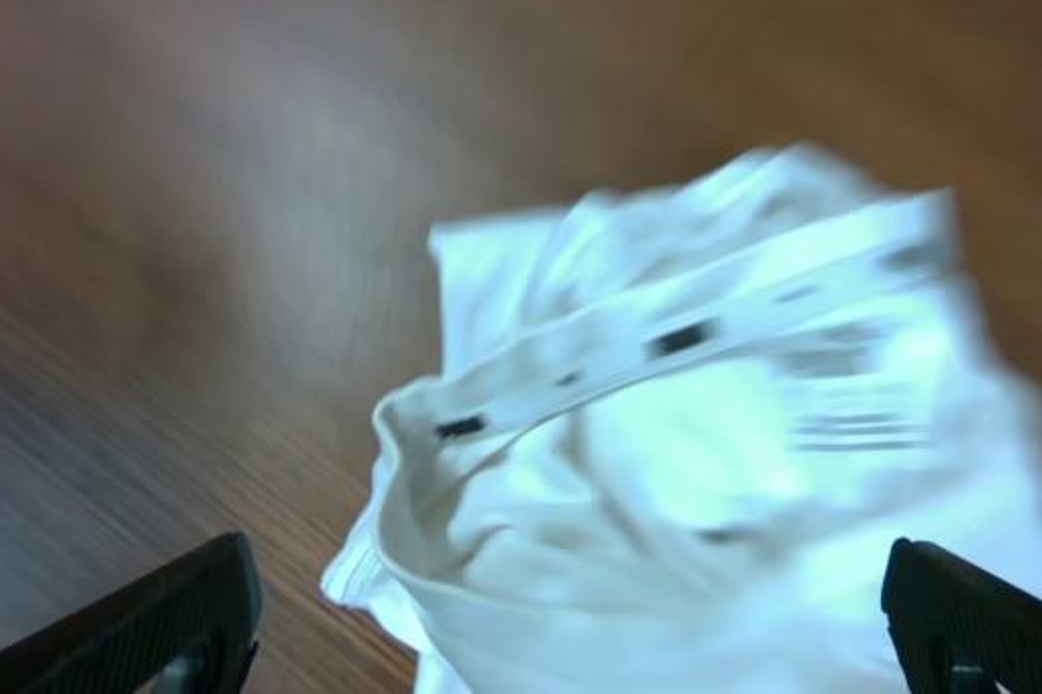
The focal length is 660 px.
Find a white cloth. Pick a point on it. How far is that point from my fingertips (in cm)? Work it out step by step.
Where the fingertips would meet: pixel (583, 569), depth ≈ 9.5 cm
White cloth: pixel (723, 409), depth ≈ 20.2 cm
Forward = object depth − fingertip depth = 20.2 − 9.5 = 10.7 cm
Right of the fingertips ≈ 4.3 cm
Down from the fingertips ≈ -1.0 cm
Total distance = √(forward² + right² + down²) = √(10.7² + 4.3² + (-1.0)²) = 11.6 cm
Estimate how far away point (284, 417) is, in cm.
21.0
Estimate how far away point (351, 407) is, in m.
0.210
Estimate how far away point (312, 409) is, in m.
0.210
